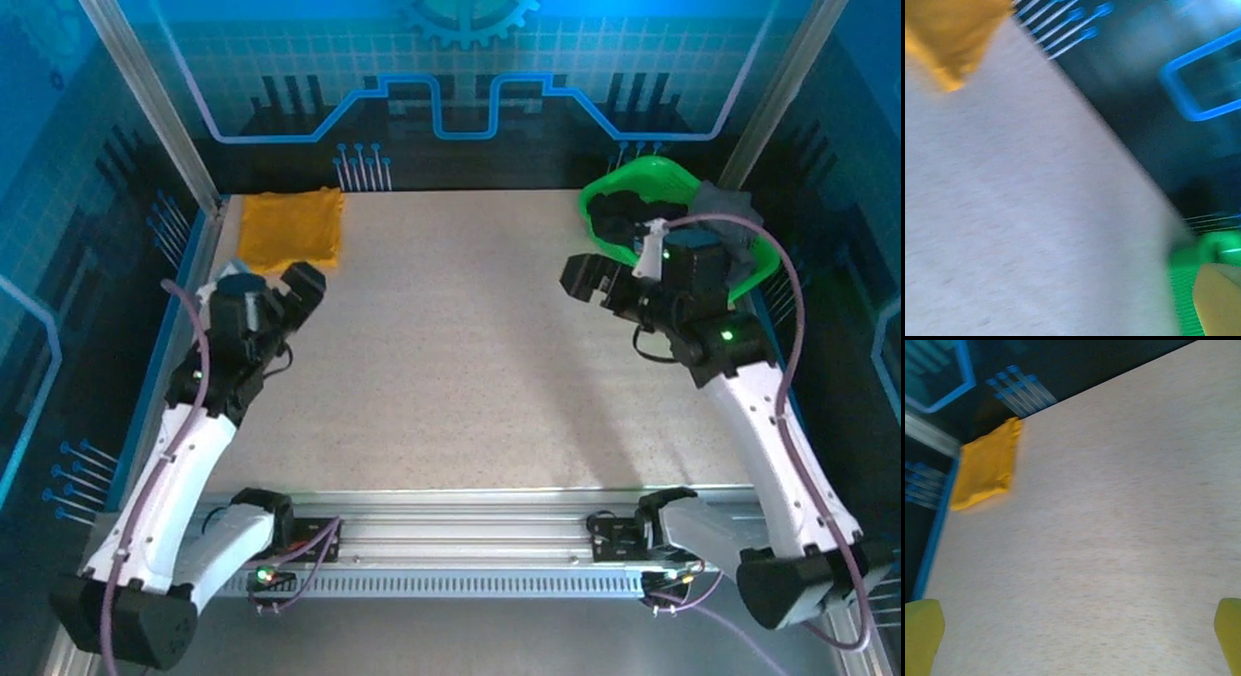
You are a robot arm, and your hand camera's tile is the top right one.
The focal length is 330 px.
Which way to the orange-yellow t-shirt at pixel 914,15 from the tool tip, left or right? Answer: Left, that's it.
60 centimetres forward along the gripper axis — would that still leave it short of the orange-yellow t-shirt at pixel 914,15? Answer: No
